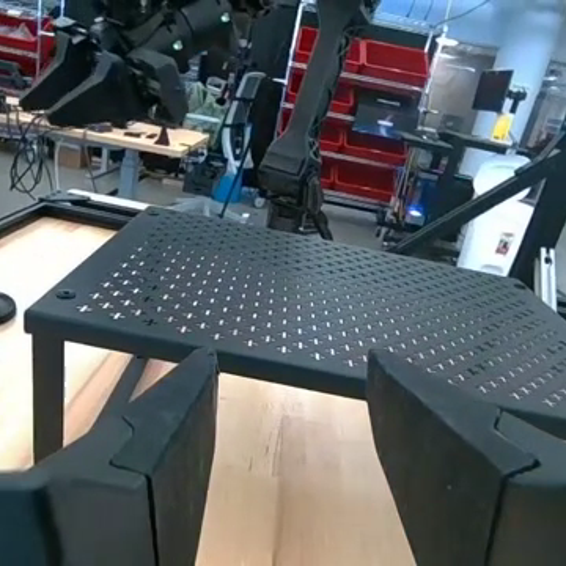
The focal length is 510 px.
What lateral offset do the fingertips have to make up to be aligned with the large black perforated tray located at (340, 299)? Looks like 0.045 m to the right.
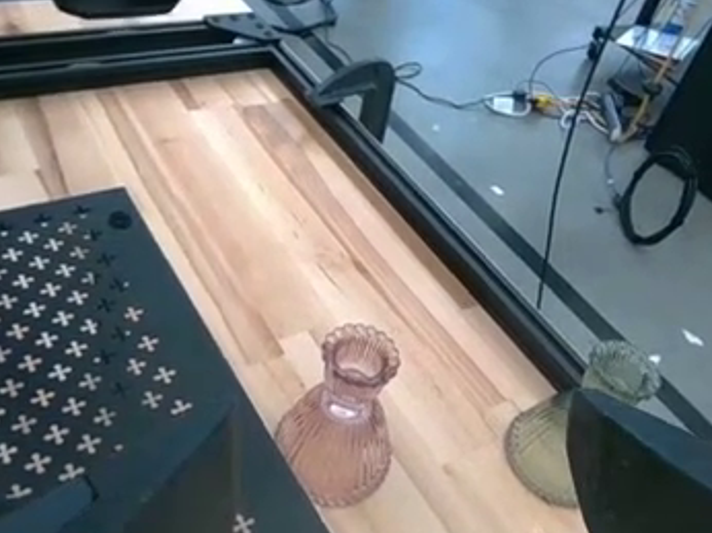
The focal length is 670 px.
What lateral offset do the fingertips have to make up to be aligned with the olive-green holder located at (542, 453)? Looks like 0.103 m to the right.
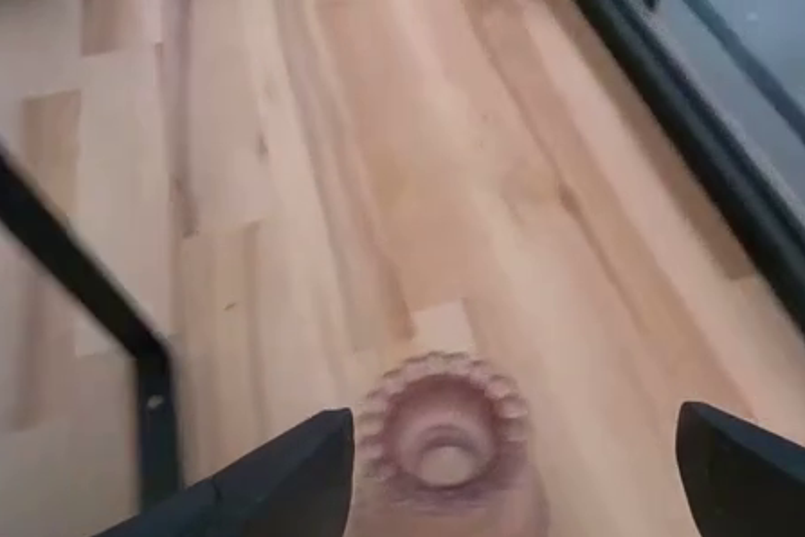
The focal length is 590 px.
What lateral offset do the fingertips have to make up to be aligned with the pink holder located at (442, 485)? Looks like 0.016 m to the left.
